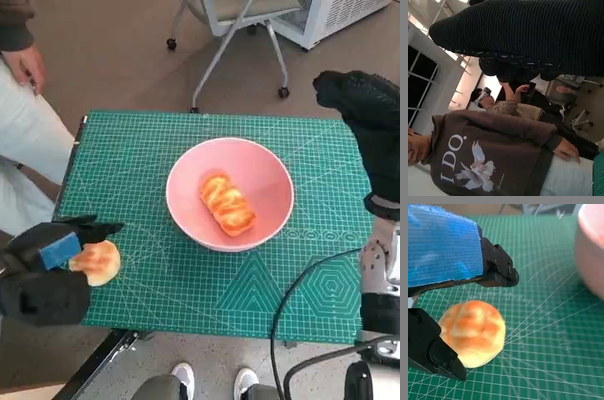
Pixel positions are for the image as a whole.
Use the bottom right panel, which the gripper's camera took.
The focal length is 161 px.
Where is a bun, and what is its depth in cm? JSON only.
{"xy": [472, 332], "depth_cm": 15.5}
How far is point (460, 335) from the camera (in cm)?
15.5
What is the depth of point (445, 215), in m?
0.063
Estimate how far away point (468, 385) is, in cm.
16.9
